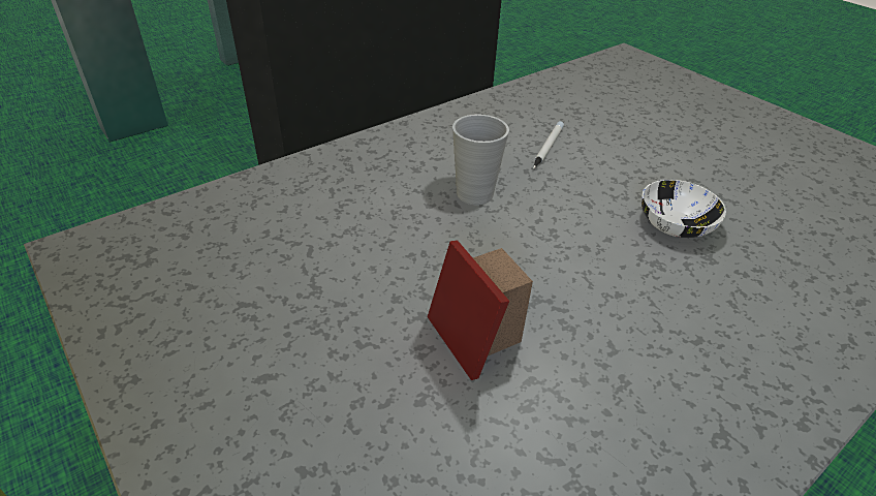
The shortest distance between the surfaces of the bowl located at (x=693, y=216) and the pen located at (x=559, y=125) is 15.4 cm.
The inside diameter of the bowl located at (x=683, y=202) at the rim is 9.6 cm.
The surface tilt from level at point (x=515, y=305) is 90°.
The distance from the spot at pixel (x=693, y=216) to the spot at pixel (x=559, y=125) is 25.7 cm.
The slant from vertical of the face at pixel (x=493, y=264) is 90°.
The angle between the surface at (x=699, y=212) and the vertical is 48°.
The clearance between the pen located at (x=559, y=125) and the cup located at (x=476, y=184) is 7.6 cm.
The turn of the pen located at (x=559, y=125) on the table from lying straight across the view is 65°.
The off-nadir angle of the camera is 49°.
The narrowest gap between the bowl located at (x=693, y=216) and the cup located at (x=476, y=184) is 17.9 cm.
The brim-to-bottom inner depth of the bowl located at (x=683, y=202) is 3.2 cm.
